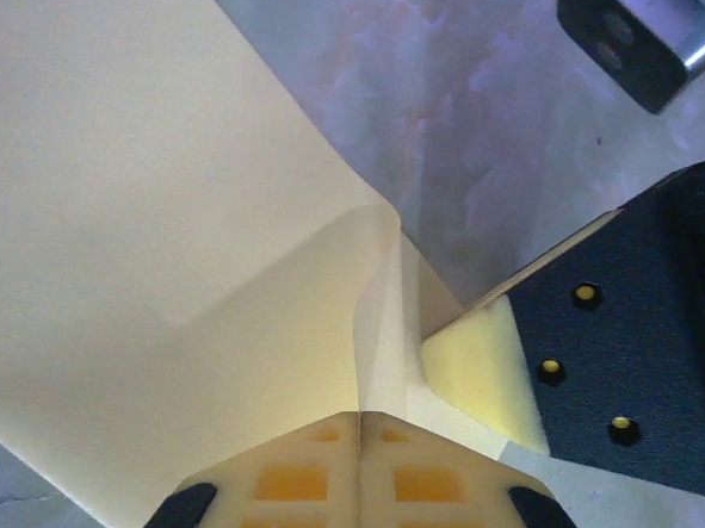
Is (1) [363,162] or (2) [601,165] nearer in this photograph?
(1) [363,162]

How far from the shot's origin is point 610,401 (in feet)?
0.301

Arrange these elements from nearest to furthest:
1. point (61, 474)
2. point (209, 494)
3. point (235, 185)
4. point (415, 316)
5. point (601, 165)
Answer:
point (209, 494) → point (61, 474) → point (235, 185) → point (415, 316) → point (601, 165)

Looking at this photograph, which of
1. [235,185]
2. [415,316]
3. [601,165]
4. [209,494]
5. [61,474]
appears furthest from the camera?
[601,165]

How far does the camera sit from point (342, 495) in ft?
0.204

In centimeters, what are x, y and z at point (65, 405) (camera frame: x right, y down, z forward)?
(-5.7, 2.8, 9.2)

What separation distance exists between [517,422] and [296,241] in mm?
68

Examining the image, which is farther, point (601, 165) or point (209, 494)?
point (601, 165)

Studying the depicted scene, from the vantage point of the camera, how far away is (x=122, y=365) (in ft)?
0.322

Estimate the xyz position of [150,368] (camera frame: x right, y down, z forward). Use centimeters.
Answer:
(-4.3, 2.3, 10.1)

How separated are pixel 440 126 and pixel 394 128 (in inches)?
0.74

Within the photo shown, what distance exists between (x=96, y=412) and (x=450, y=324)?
0.083 metres

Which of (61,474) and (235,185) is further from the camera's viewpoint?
(235,185)

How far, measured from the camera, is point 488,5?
0.174 metres

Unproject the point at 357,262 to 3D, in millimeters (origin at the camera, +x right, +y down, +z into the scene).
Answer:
(1, 0, 130)

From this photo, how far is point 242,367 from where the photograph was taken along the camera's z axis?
0.110 m

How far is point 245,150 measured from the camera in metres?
0.118

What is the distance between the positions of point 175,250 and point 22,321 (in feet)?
0.106

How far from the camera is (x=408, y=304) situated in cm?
13.6

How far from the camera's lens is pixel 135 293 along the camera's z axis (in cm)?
10.2

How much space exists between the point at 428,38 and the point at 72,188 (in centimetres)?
11.9

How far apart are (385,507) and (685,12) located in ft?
0.354

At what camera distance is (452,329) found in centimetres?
11.7
